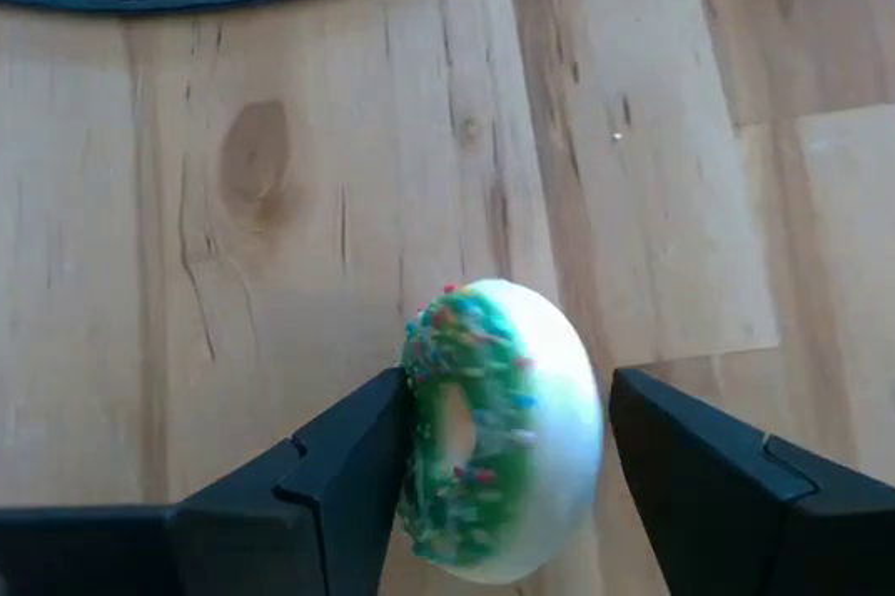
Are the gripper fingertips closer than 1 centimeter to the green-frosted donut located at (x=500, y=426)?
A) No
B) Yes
A)

